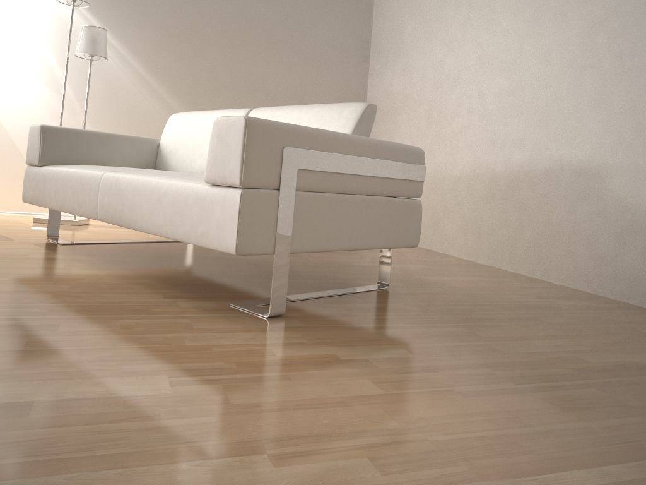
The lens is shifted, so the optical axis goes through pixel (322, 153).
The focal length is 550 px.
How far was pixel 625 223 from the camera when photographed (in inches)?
94.5

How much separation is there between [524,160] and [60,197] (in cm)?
234

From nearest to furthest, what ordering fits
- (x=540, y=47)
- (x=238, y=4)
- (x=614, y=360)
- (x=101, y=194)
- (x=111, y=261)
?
1. (x=614, y=360)
2. (x=101, y=194)
3. (x=111, y=261)
4. (x=540, y=47)
5. (x=238, y=4)

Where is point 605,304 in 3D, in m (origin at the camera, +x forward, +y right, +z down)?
(2.28, 1.17, 0.62)

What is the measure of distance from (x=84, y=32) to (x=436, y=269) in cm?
267

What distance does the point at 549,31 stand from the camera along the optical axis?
294 cm

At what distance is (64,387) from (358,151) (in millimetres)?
1138

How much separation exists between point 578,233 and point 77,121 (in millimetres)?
3493

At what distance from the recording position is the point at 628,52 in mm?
2466

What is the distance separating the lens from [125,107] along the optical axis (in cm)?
430

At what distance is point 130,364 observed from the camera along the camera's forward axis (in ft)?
3.76

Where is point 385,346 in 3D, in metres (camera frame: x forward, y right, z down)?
(1.43, 0.16, 0.50)

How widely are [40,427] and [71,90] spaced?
3735mm

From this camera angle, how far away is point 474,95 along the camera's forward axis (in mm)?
3507

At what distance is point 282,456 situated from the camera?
82 centimetres

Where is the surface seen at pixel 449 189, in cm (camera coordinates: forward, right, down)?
(367, 84, 24)

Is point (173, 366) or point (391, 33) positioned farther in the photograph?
point (391, 33)

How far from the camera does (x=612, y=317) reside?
2026mm

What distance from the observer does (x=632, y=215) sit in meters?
2.37

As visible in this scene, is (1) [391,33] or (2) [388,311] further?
(1) [391,33]

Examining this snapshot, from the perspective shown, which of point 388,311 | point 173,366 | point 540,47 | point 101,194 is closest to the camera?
point 173,366

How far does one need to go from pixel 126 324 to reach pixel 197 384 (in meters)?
0.45

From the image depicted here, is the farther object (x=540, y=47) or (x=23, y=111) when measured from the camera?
(x=23, y=111)
